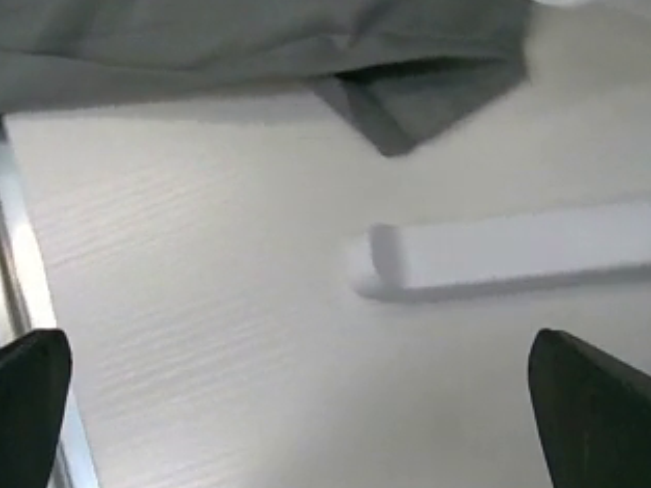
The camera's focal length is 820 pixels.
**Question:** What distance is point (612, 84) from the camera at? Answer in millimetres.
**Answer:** Roughly 392 mm from the viewpoint.

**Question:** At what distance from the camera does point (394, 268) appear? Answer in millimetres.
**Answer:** It's about 345 mm away.

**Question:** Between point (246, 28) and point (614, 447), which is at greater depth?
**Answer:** The more distant is point (246, 28).

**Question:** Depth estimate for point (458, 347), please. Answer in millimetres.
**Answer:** The camera is 361 mm from point (458, 347).

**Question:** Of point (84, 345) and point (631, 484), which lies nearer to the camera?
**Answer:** Point (631, 484) is nearer the lens.

